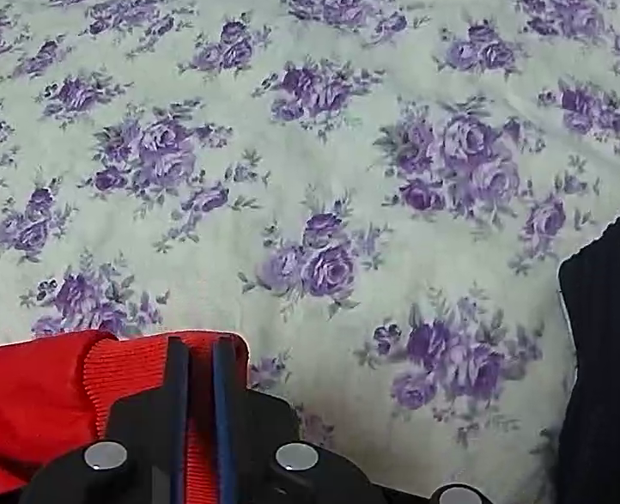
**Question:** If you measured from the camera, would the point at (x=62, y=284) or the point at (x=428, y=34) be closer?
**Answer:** the point at (x=62, y=284)

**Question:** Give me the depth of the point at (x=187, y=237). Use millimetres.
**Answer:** ~239 millimeters

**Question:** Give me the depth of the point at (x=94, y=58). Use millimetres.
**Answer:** ~325 millimeters

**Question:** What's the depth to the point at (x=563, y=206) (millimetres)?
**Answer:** ~223 millimeters

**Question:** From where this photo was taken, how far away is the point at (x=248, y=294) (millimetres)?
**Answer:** ~221 millimeters

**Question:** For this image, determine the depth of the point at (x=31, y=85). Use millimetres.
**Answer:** ~320 millimeters

